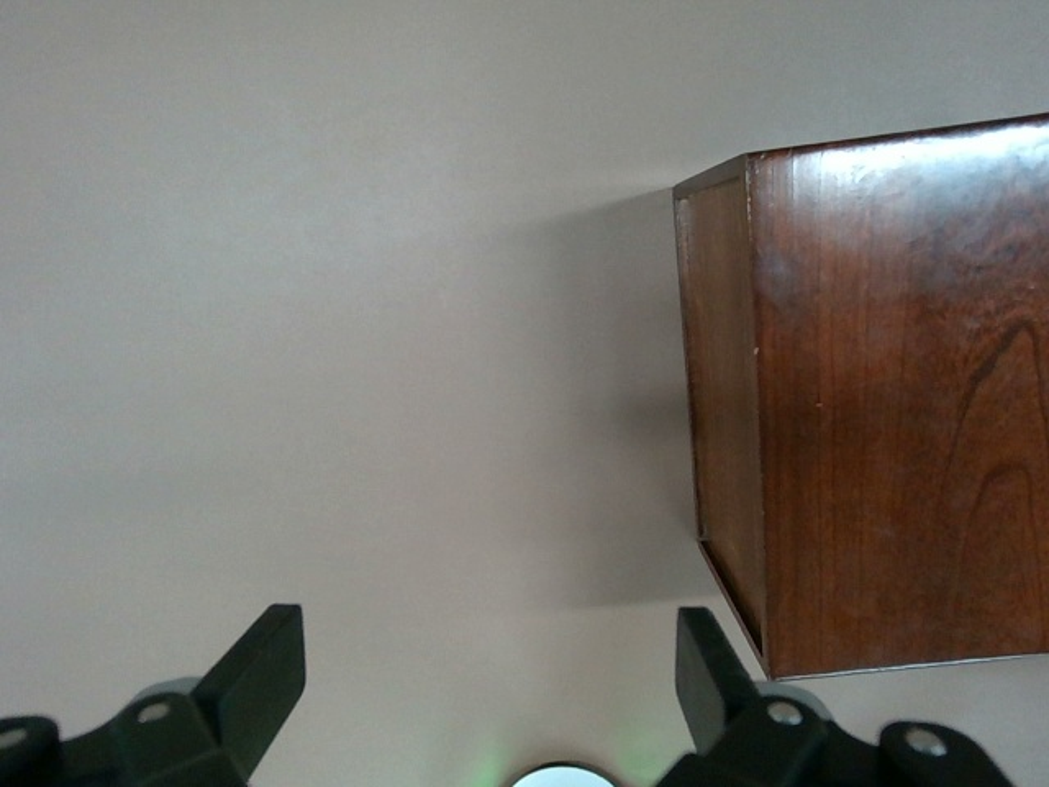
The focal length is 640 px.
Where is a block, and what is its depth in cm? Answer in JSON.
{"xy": [864, 277], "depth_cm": 37.1}
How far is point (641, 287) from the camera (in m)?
0.585
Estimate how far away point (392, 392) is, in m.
0.615
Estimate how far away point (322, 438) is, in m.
0.628
